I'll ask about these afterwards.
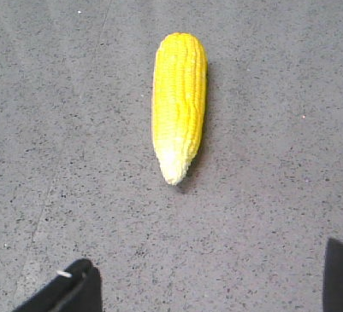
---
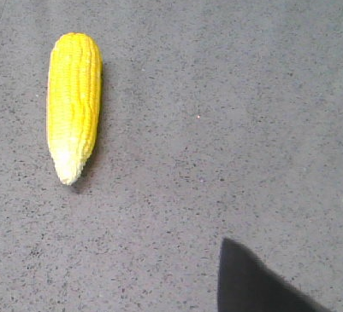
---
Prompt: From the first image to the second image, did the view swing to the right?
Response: Yes

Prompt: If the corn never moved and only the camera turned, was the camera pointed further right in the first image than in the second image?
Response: No

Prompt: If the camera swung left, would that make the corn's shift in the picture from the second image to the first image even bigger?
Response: Yes

